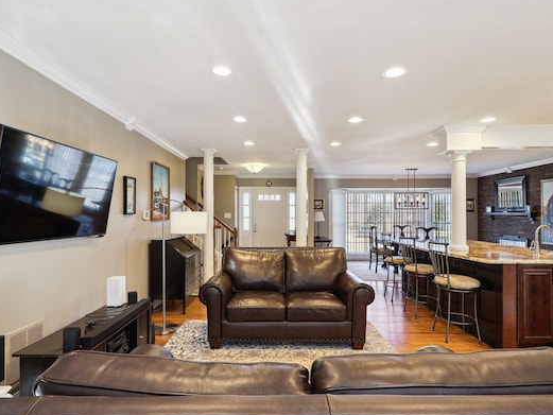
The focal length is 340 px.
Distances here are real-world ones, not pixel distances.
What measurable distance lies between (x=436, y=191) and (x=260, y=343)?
7.80 m

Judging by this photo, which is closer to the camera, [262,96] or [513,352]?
[513,352]

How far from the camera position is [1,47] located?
222 cm

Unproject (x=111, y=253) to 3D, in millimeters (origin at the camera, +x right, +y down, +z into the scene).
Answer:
(-1765, 492, 3658)

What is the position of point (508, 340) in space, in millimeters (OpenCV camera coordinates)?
(2267, 1294, 3235)

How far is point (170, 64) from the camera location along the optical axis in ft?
8.28

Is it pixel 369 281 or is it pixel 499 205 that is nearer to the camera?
pixel 369 281

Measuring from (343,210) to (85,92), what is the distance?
7446mm

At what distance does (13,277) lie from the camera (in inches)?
91.6

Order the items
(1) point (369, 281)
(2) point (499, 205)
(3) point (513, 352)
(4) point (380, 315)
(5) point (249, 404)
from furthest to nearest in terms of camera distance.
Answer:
(2) point (499, 205) → (1) point (369, 281) → (4) point (380, 315) → (3) point (513, 352) → (5) point (249, 404)

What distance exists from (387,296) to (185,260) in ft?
10.6

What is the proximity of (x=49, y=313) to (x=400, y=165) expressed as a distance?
692 centimetres

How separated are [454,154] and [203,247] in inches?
158

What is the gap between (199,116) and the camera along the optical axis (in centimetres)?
380

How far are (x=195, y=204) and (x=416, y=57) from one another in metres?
5.07

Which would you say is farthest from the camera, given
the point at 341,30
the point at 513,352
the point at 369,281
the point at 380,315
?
the point at 369,281

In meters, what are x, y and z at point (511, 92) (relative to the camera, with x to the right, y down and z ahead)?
(2.10, -1.02, 3.01)

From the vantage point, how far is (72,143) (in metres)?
3.01

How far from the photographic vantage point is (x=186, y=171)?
6786mm

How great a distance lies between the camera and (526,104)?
3.31m

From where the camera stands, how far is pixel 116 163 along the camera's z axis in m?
3.31

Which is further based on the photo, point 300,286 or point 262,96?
point 300,286

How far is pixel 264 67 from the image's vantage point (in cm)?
256
